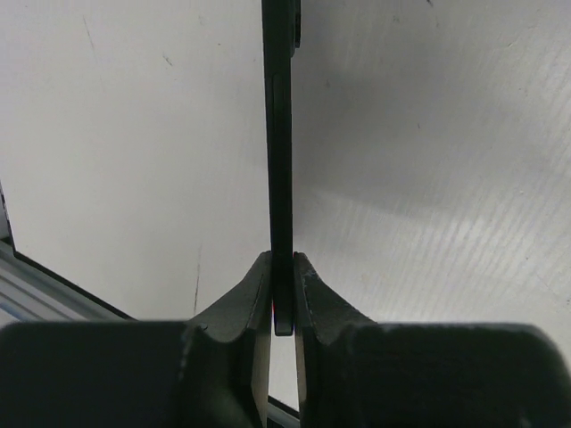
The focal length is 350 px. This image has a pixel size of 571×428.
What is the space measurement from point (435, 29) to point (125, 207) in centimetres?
22.3

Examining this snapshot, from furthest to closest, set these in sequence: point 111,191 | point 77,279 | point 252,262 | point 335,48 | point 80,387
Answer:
point 77,279
point 111,191
point 252,262
point 335,48
point 80,387

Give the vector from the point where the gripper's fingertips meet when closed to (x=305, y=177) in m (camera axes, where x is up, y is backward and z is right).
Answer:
(0.039, -0.032, 0.011)

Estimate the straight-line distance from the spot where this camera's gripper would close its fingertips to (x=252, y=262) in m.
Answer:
0.08

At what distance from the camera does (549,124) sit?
12.9cm

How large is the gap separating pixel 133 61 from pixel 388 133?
0.15 metres

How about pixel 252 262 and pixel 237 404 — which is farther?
pixel 252 262

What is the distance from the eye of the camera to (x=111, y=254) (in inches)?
11.28

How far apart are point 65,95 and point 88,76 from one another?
1.22 inches

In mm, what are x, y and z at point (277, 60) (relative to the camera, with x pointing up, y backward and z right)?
(46, -101, -3)

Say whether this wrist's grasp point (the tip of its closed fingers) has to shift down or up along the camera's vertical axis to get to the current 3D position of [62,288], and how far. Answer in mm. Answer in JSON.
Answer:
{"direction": "down", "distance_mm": 52}

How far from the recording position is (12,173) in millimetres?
305

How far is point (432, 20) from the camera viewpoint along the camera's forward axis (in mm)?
131

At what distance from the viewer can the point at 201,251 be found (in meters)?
0.24

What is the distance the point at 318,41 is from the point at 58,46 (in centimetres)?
17.7

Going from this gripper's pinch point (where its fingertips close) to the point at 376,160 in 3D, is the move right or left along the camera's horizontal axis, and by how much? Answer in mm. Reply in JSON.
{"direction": "right", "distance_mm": 43}

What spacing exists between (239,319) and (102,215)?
0.24 m

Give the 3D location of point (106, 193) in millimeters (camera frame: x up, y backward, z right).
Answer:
(19, -258, -135)

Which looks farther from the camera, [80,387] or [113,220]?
[113,220]

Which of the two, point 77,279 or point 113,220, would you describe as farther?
point 77,279

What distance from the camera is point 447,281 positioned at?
170mm

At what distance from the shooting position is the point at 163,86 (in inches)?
7.77

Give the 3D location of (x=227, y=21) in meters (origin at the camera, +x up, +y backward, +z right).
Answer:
(0.095, -0.167, -0.029)

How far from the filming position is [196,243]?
0.24 meters

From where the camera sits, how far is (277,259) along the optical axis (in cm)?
12.3

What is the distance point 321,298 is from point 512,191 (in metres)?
0.10

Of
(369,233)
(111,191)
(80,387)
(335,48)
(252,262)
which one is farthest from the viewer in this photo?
(111,191)
